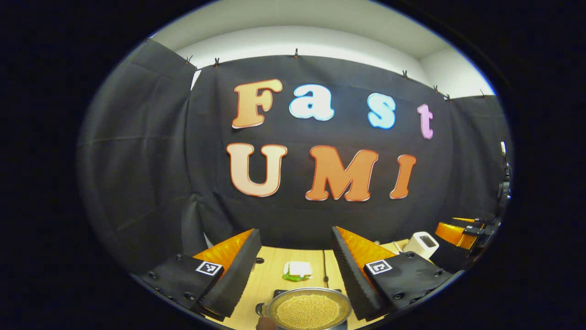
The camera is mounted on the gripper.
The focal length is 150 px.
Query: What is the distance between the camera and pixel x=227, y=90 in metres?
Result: Its depth is about 0.718 meters.
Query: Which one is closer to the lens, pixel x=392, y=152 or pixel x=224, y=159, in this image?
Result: Pixel x=392, y=152, I think.
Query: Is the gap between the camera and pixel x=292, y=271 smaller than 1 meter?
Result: Yes.
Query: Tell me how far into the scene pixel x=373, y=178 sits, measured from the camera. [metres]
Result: Roughly 0.690 meters from the viewpoint.
